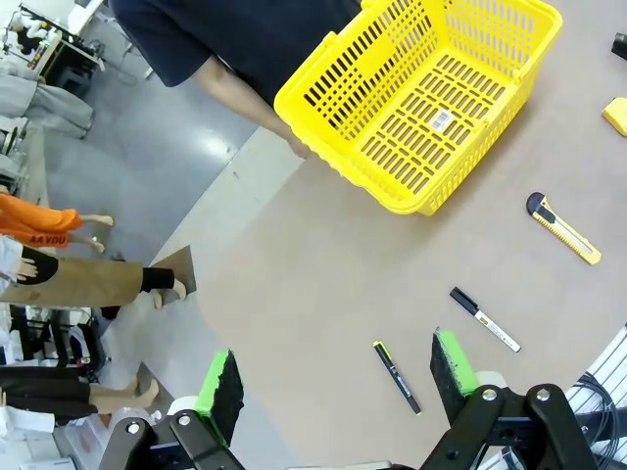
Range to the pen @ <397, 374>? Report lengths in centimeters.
49.7 centimeters.
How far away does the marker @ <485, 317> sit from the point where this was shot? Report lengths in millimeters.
458 millimeters.
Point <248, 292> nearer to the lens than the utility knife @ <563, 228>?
No.
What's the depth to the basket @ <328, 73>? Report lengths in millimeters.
499 millimeters.
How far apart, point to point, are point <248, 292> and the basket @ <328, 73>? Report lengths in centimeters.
41.2 centimeters.
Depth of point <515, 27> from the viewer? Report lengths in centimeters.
38.0 centimeters.
